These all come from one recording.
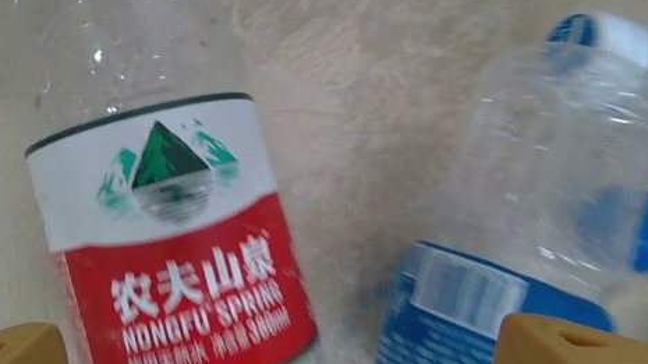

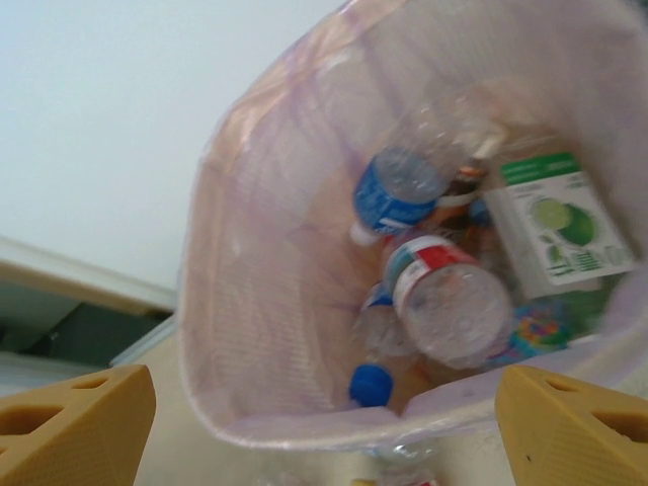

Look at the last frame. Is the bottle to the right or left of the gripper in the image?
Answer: Right
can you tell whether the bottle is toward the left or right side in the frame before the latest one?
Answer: Left
